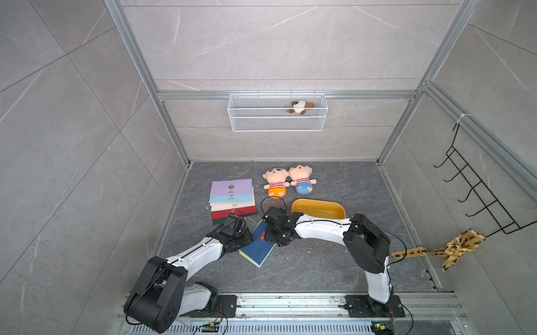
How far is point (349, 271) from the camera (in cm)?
83.6
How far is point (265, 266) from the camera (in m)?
0.846
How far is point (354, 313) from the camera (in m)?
0.735
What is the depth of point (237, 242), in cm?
75.8
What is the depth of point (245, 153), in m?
1.228
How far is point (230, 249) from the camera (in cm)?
67.3
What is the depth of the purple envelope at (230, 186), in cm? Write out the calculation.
Opposite edges: (209, 188), (251, 185)
True size ≈ 22.5 cm
Size in pixels = √((251 − 209)² + (188 − 185)²) = 42 px
Focal length ≈ 200 px
Distance = focal length × true size / size in pixels = 200 × 22.5 / 42 = 107.1 cm
